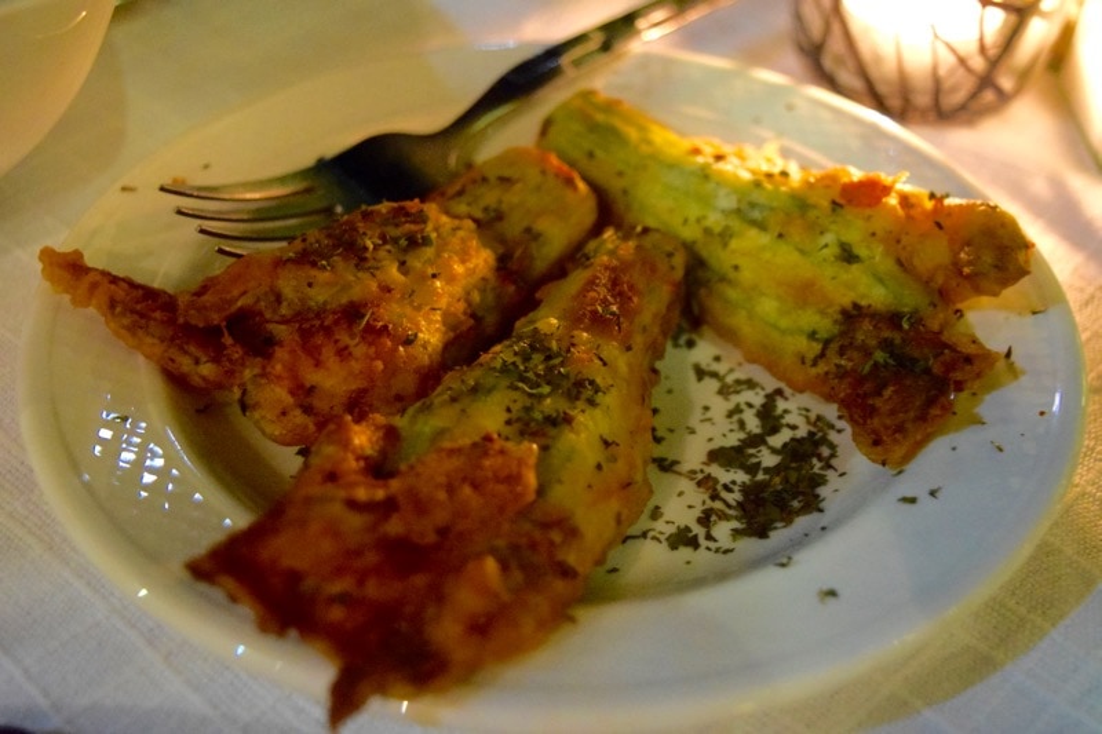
the fried food on plate at [354, 298] physical width ... 4.1 centimeters
